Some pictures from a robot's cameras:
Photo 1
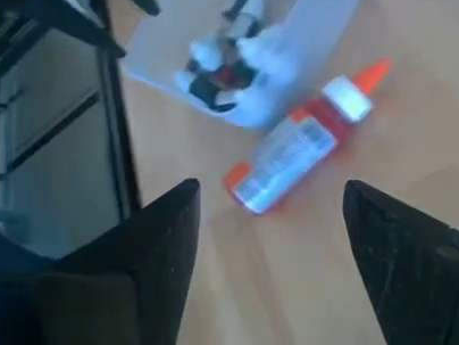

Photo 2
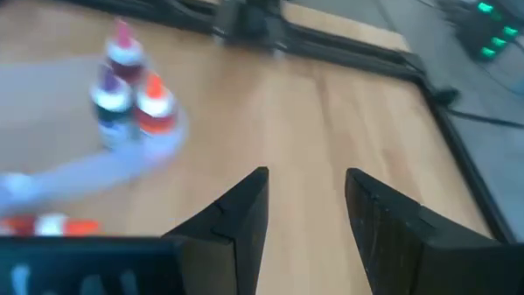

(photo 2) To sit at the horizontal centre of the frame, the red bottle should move right.
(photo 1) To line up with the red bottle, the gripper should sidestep right.
